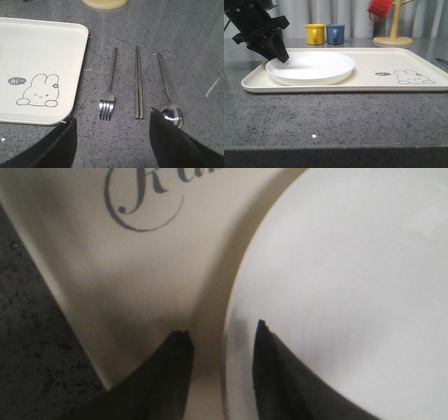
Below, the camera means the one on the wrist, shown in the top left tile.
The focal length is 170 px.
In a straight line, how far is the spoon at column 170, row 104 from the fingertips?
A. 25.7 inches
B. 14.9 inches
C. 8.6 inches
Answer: C
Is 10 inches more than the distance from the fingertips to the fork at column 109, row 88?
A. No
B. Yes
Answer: B
